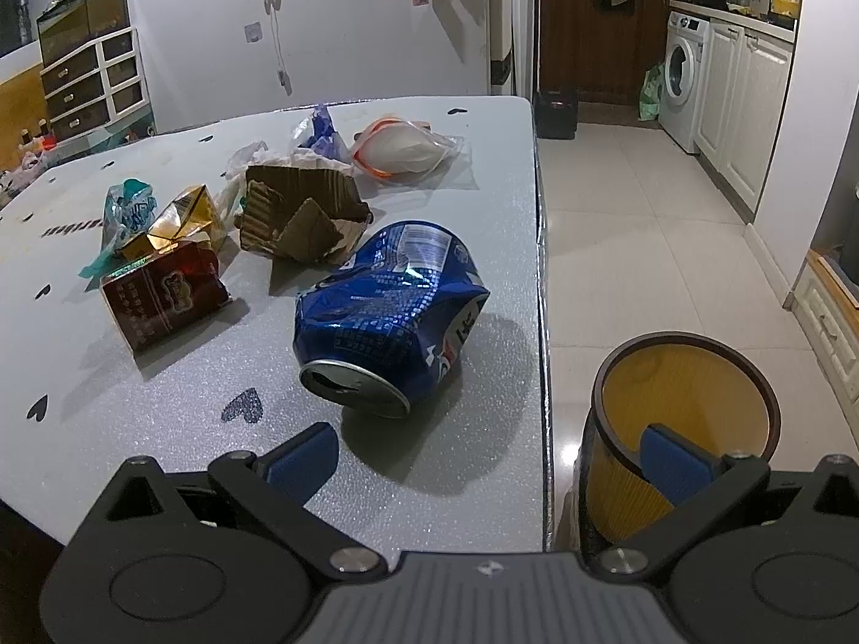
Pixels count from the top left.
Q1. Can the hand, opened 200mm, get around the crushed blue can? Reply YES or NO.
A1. YES

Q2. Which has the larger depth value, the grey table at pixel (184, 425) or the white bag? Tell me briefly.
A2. The white bag is the farther one.

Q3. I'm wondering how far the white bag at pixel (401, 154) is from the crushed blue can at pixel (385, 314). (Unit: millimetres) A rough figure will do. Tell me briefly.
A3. About 267mm, straight-line.

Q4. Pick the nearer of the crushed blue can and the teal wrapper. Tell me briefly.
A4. Pretty sure it's the crushed blue can.

